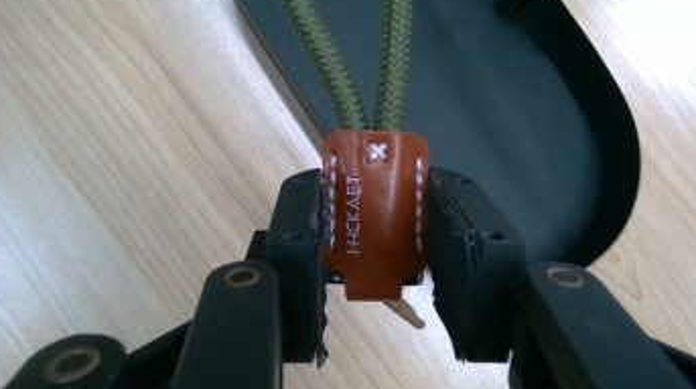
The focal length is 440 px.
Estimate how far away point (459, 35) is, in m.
0.27
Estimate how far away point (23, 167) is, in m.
0.24
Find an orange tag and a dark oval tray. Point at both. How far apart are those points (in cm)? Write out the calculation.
Orange tag: at (376, 161), depth ≈ 9.4 cm
Dark oval tray: at (520, 114), depth ≈ 27.0 cm
Offset across the image ≈ 11.0 cm
Depth offset = 27.0 − 9.4 = 17.6 cm
Total distance = √(offset across the image² + depth offset²) = √(11.0² + 17.6²) = 20.8 cm
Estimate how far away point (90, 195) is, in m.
0.24
